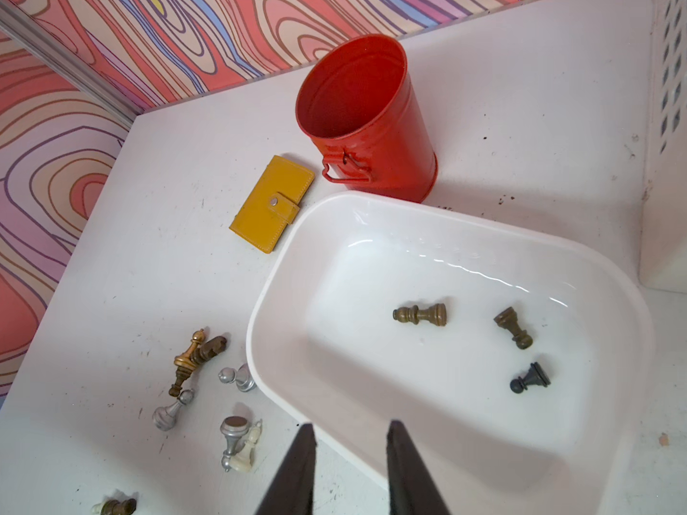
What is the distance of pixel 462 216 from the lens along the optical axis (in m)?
0.230

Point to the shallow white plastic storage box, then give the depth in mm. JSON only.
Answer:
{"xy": [282, 291], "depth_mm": 295}

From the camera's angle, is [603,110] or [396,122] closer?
[396,122]

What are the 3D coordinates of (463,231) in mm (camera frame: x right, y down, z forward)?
(90, -18, 239)

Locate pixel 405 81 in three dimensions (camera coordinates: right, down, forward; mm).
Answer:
(44, -118, 230)

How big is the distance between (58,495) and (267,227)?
392mm

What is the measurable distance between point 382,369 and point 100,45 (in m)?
0.722

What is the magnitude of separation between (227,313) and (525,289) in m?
0.311

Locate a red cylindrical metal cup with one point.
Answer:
(365, 116)

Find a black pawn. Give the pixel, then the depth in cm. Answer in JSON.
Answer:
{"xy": [531, 377], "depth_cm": 22.2}

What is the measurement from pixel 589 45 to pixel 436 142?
15.9 cm

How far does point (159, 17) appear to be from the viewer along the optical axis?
51.5 centimetres

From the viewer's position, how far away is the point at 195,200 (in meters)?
0.494

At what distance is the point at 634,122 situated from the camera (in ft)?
0.840

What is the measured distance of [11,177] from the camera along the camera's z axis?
0.570 m

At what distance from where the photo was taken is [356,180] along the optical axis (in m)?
0.282

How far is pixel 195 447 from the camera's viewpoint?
1.107 ft

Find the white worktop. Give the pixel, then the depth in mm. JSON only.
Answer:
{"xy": [157, 246], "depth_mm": 495}

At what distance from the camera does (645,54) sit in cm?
27.1

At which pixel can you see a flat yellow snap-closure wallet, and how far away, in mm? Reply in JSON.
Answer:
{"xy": [271, 204], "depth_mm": 387}

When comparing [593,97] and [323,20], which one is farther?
[323,20]

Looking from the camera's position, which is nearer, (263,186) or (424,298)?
(424,298)
